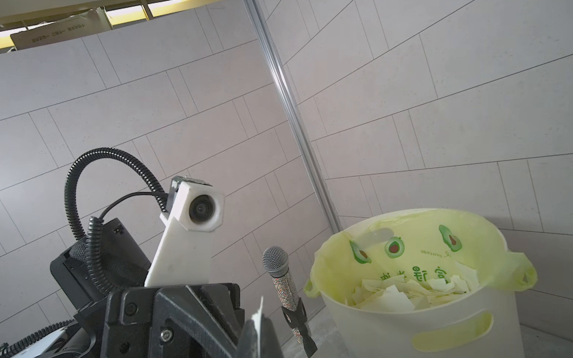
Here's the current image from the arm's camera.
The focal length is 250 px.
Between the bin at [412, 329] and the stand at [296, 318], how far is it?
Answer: ~25.1 cm.
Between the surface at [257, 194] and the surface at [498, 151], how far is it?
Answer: ~55.5 cm.
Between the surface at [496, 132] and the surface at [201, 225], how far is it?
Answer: ~51.5 cm.
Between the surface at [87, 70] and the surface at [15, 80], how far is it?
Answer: ~14.3 cm.
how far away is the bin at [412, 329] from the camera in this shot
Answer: ~29.6 cm.
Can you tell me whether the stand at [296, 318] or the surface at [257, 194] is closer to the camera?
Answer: The stand at [296, 318].
